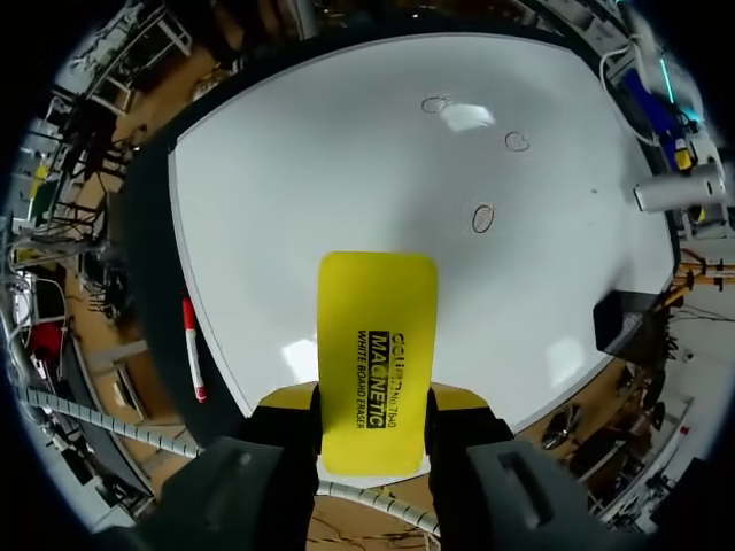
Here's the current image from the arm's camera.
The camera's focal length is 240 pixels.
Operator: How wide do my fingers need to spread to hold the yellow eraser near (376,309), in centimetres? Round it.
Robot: About 4 centimetres, judging by the image.
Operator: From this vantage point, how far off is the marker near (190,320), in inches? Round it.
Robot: The depth is 9 inches.
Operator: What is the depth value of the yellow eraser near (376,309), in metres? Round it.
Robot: The camera is 0.09 metres from the yellow eraser near (376,309).
